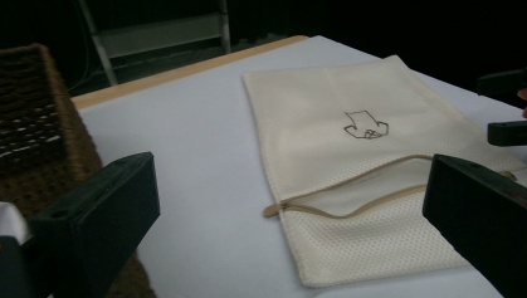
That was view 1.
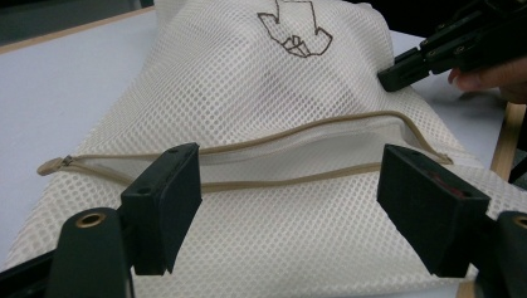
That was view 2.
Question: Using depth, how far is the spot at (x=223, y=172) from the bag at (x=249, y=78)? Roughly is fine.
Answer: Around 0.07 metres

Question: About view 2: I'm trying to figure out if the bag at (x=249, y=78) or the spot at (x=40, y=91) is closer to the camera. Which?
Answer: The bag at (x=249, y=78)

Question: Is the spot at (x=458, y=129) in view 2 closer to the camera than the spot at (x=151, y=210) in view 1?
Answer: No

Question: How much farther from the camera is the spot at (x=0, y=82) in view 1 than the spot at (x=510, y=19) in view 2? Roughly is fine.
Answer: 0.08 metres

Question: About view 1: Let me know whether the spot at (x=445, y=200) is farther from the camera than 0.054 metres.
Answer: Yes

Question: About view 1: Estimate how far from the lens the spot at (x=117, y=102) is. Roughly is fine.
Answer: Around 0.43 metres

